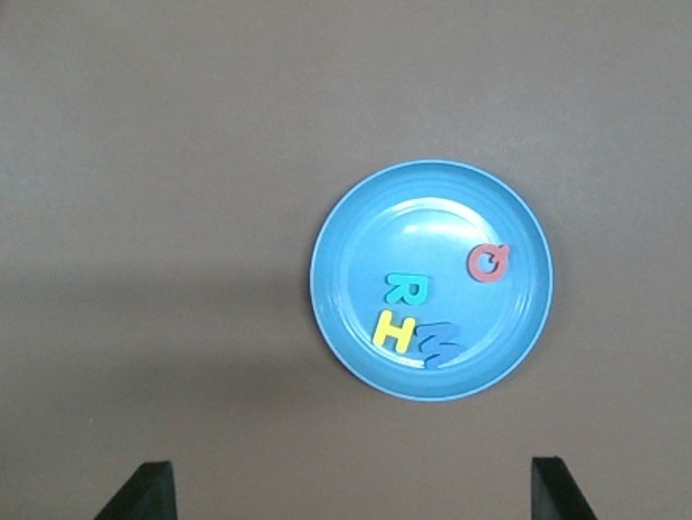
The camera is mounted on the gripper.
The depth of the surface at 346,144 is 510 millimetres.
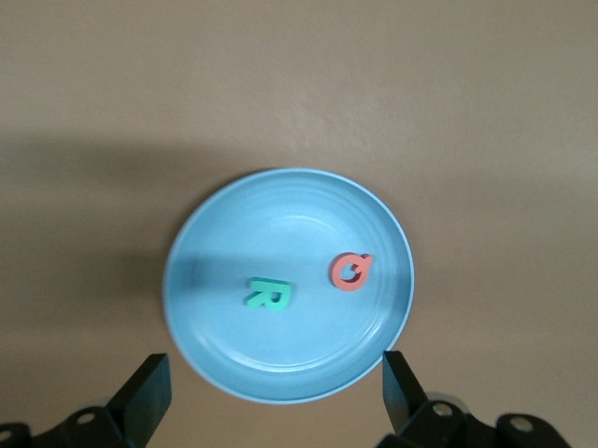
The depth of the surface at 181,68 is 259 millimetres.
